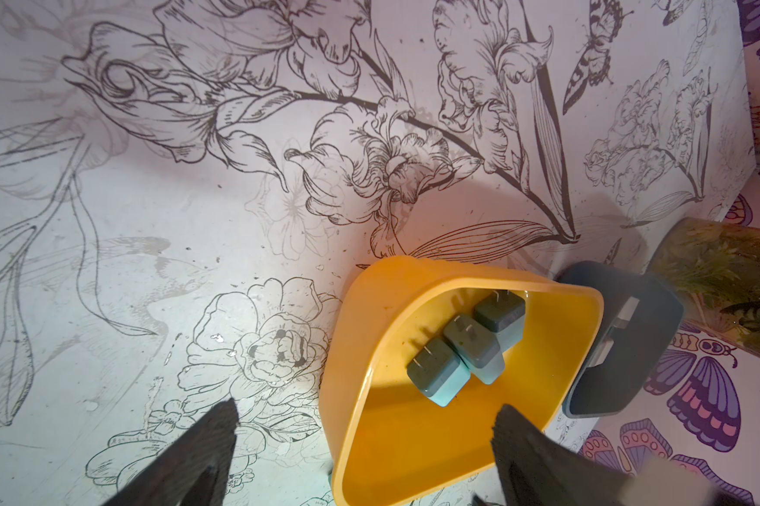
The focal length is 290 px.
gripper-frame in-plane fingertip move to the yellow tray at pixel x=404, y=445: 0.030 m right and 0.145 m down.
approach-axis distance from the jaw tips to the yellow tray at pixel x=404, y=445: 0.083 m.
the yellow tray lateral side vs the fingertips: Right.
